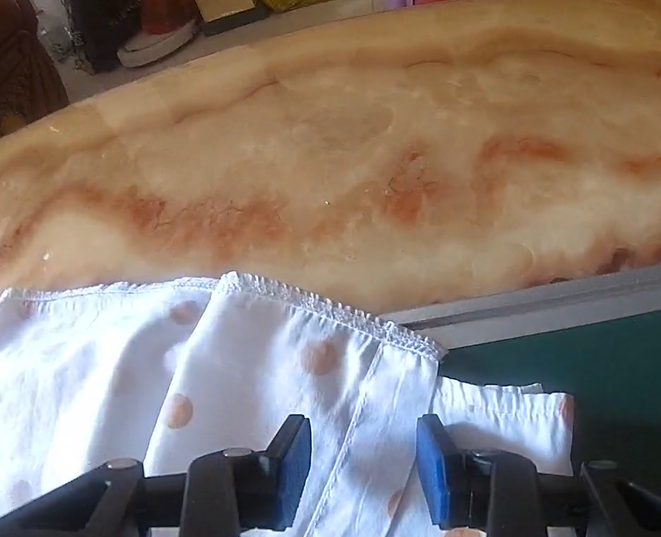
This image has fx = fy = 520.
> Checking: how far is the spot at (589,368) from my camera right now? Report lengths in millimetres.
163
> What is the distance between the camera and the spot at (13,320)? Report lengths in millimetres.
262
> Estimate, in the real 3D scene, the distance from the spot at (393,96) to the spot at (589,368). Report lengths in millimetres.
202
> What is the depth value of the spot at (138,151)? Report lengths in millimetres.
341
> Tell which is farther away: the spot at (363,227) or the spot at (226,323).
spot at (363,227)
> How far away does the spot at (516,114) sit from the point where this was shot? Report lengths in millimetres.
268
